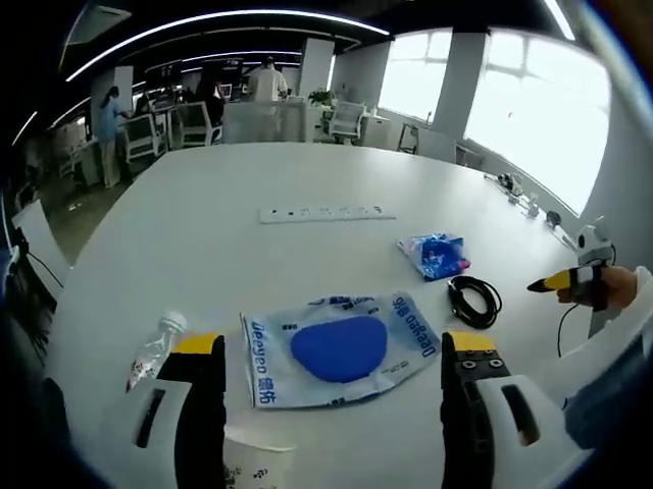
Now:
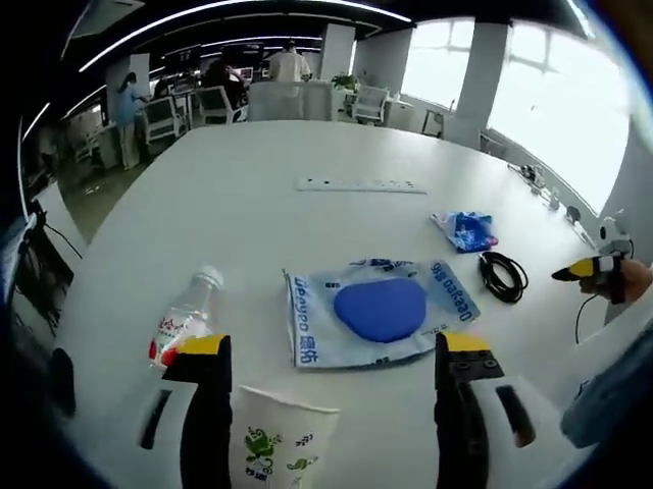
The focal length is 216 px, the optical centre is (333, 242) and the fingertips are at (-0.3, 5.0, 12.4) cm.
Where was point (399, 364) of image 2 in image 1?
[357, 402]
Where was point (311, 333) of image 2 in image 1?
[269, 375]
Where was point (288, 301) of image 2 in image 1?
[245, 344]
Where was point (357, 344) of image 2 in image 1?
[315, 385]
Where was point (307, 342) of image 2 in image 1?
[266, 384]
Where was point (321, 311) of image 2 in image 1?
[279, 353]
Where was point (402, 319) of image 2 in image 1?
[361, 358]
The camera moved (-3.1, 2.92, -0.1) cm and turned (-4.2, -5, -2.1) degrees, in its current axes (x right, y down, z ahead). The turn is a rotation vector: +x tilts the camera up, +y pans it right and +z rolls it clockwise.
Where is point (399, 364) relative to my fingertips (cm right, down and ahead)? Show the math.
Match in image 1: (357, 402)
Lens distortion: too large to triangulate
Depth by eye ≈ 18.4 cm
Right of the camera ≈ 6.5 cm
Down from the camera ≈ 12.2 cm
From the fingertips = (right, down, depth) − fingertips = (6.5, 12.2, 18.4) − (-0.3, 5.0, 12.4) = (6.8, 7.2, 6.0) cm
Would closing now pinch that exact spot? no
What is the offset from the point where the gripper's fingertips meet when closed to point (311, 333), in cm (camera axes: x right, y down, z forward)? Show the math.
Match in image 1: (269, 375)
Lens distortion: too large to triangulate
Depth by eye ≈ 19.3 cm
Right of the camera ≈ -2.2 cm
Down from the camera ≈ 8.7 cm
From the fingertips = (right, down, depth) − fingertips = (-2.2, 8.7, 19.3) − (-0.3, 5.0, 12.4) = (-1.9, 3.7, 6.9) cm
Would closing now pinch that exact spot? no
